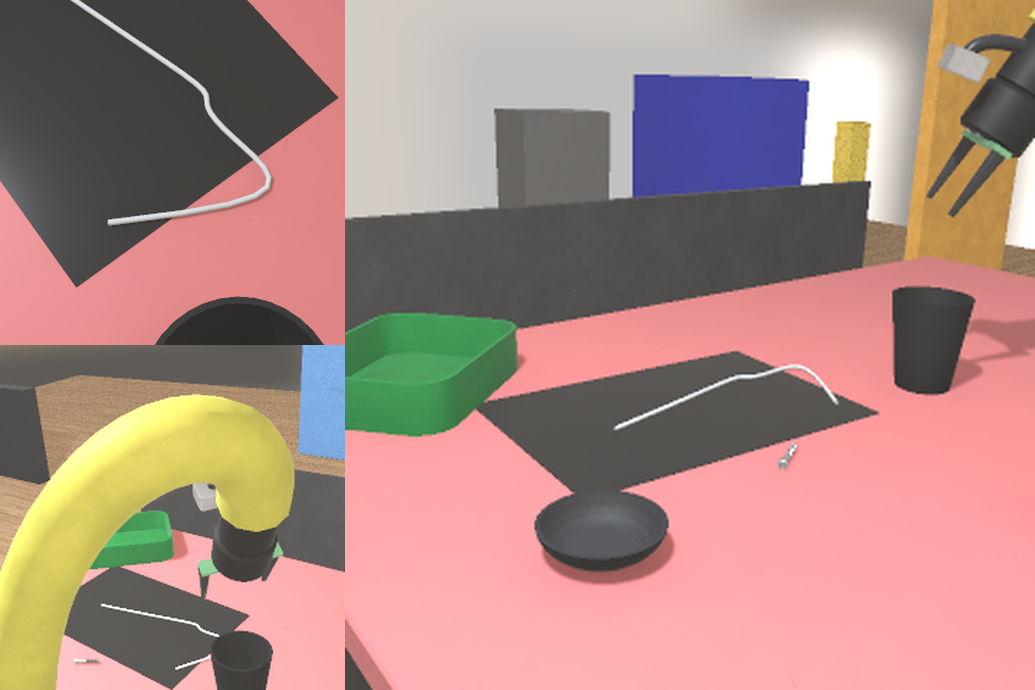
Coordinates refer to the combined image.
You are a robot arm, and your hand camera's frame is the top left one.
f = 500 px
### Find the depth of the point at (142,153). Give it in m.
Roughly 0.361m.

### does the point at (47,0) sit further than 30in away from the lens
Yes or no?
No.

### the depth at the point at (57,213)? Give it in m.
Roughly 0.345m.

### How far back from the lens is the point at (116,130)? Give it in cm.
Roughly 36.7cm.

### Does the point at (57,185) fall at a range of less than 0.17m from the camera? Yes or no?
No.

